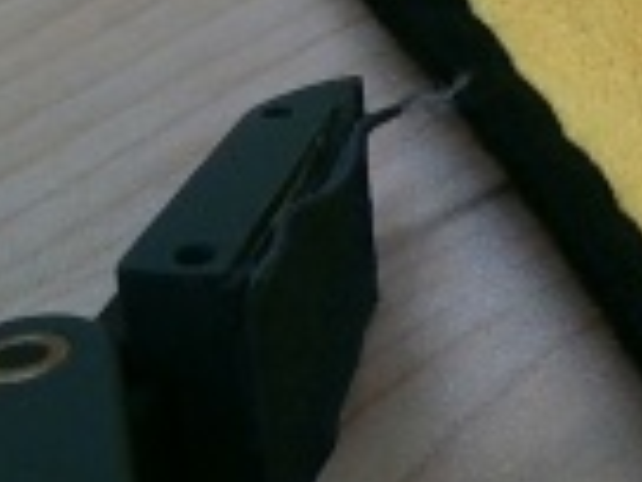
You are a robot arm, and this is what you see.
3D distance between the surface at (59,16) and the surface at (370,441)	2.5 in.
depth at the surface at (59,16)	5.2 in.
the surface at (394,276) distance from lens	4.4 in.
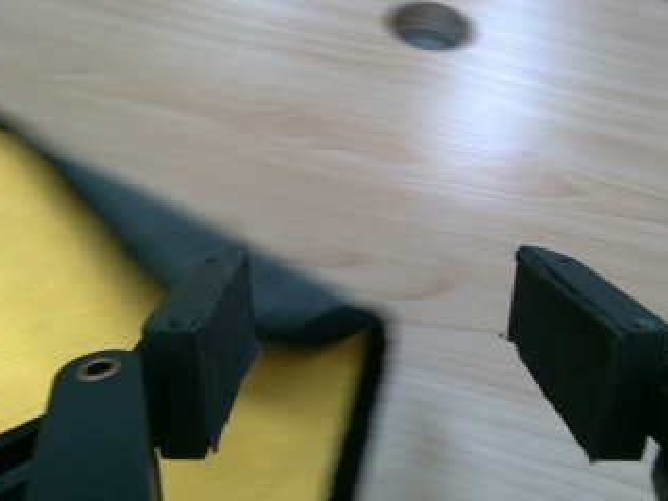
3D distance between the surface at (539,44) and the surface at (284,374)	8.9 in.
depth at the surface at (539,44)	9.8 in.
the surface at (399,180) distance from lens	7.6 in.
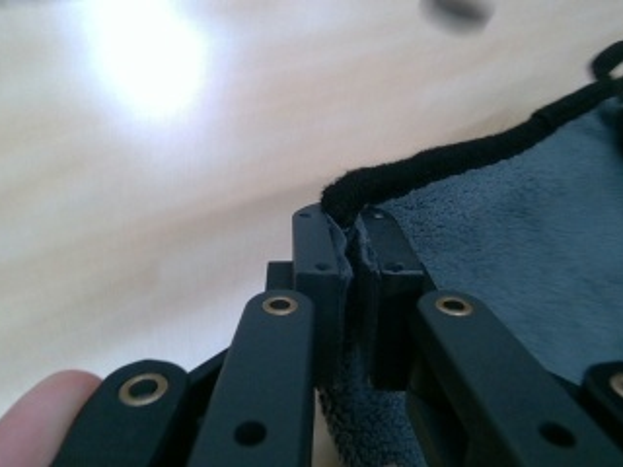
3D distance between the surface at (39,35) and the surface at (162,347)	6.6 in.
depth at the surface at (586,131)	8.0 in.
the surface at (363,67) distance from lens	9.0 in.
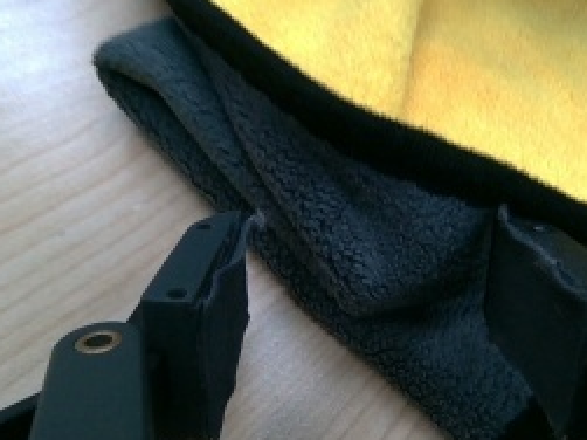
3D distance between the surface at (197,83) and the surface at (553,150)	4.1 in.
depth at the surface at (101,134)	6.0 in.
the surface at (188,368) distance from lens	2.8 in.
